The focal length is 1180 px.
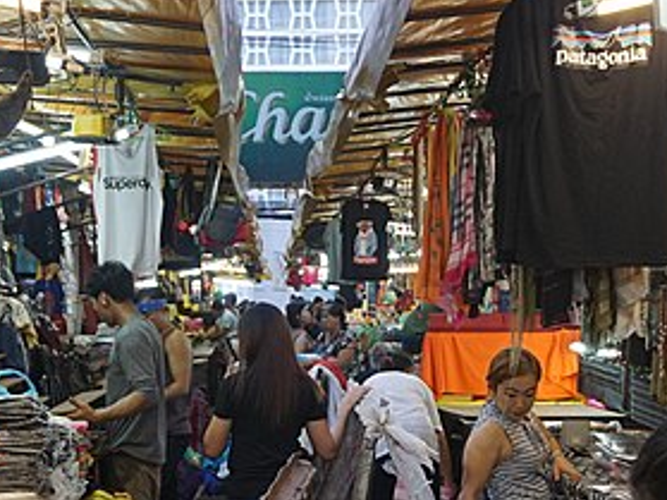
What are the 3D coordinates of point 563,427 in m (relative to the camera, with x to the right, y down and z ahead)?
(1.49, 1.15, 7.65)

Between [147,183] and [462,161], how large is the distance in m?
2.72

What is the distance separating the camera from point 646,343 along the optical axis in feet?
23.6

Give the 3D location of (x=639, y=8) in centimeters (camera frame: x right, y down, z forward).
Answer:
(127, -100, 495)

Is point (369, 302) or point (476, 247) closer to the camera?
point (476, 247)

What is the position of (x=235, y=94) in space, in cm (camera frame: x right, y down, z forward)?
(-55, -88, 678)

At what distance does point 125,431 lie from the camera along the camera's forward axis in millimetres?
6873

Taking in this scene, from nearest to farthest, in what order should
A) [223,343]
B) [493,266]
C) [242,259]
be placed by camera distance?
1. [493,266]
2. [223,343]
3. [242,259]

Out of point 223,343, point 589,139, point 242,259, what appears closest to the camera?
point 589,139

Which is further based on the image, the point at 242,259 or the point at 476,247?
the point at 242,259

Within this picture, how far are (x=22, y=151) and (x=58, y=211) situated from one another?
3.32 m

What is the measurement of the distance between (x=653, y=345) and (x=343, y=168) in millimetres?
6017

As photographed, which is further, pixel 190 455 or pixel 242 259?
pixel 242 259

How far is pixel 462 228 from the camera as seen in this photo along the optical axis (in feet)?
23.3

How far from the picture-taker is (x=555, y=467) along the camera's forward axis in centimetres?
565

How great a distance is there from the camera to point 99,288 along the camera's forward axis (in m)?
6.99

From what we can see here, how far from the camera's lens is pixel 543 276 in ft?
18.5

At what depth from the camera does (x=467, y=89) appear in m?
7.74

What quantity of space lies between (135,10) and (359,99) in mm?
1237

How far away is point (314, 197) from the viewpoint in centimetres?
1378

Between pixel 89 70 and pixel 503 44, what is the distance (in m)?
3.44

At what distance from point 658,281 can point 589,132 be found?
2014mm

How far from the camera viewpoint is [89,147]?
9.13 metres
